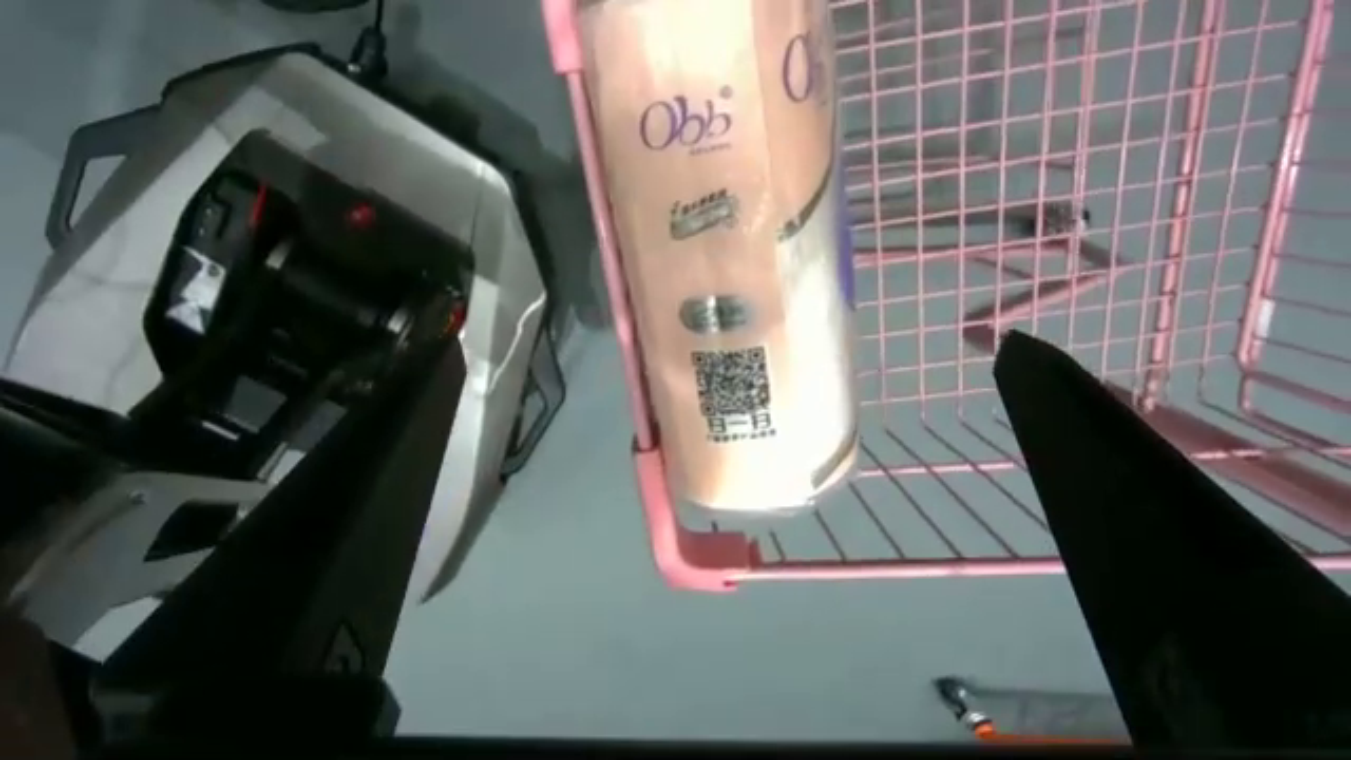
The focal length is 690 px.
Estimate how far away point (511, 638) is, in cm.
126.1
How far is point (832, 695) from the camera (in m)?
1.290
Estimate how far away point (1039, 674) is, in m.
1.243
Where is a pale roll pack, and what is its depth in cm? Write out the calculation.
Position in the image: (729, 252)
Opposite edges: (621, 259), (838, 245)
Size in the image = √((838 - 621)² + (259 - 245)²) = 217 px
Physical size ≈ 7.9 cm
Distance = focal length × physical size / size in the image = 690 × 7.9 / 217 = 25.1 cm
